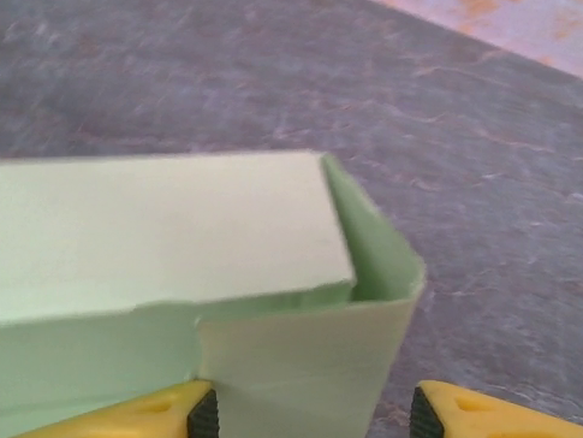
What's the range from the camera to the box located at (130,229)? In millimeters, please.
The camera is 91 mm from the box located at (130,229).

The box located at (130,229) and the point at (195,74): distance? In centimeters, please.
I get 23.3 cm.

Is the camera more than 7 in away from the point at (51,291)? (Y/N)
N.

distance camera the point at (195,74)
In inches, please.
About 11.9 in.

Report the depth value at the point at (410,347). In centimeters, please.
18.9 cm.

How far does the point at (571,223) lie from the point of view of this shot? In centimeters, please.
Looks like 24.8 cm.

